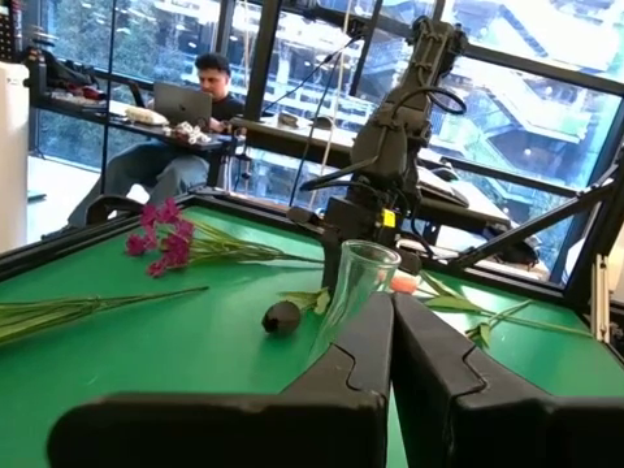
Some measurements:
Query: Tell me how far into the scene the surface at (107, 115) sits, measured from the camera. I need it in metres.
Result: Around 2.220 m
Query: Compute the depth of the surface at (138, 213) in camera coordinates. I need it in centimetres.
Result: Around 68.3 cm
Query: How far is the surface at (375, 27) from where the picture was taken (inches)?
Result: Around 43.4 in
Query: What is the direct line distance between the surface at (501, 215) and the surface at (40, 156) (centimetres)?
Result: Around 400.6 cm
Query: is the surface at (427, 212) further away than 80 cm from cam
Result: Yes
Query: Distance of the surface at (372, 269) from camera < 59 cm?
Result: Yes
